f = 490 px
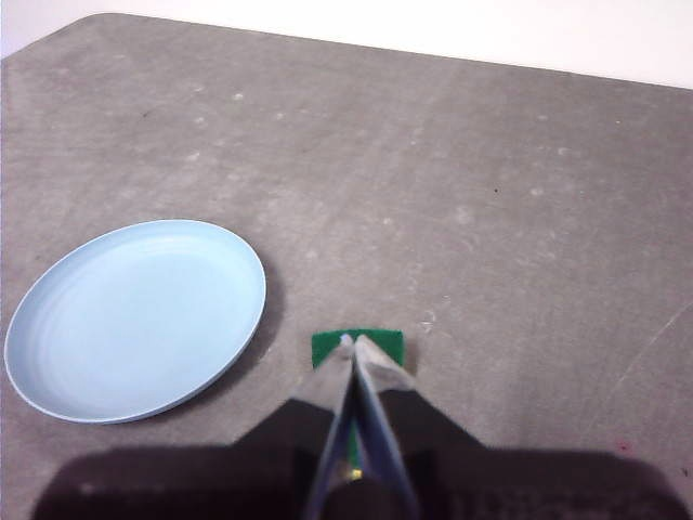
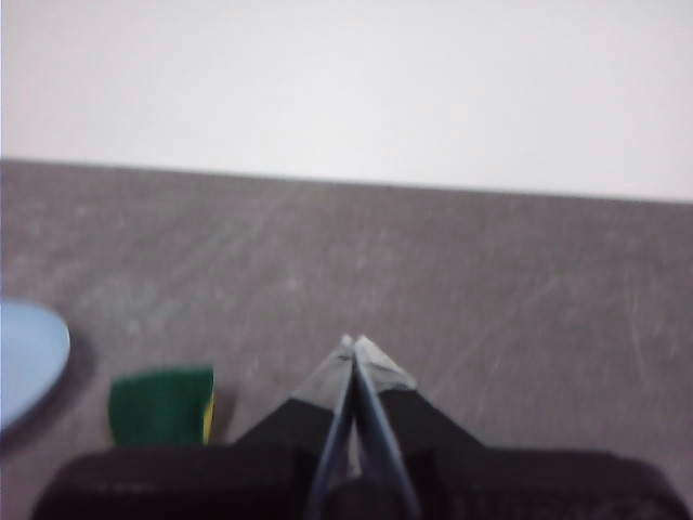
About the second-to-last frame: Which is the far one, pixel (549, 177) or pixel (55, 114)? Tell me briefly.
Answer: My answer is pixel (55, 114).
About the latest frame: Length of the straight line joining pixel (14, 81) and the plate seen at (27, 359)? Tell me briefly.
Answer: Around 0.661 m, point to point.
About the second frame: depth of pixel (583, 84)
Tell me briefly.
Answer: I'd say 0.691 m.
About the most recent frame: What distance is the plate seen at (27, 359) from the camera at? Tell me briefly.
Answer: Roughly 0.400 m from the viewpoint.
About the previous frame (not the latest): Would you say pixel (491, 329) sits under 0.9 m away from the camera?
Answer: yes
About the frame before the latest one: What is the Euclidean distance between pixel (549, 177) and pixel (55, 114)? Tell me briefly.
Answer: I'd say 0.639 m.
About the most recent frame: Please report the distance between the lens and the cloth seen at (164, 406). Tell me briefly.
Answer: The depth is 0.323 m.
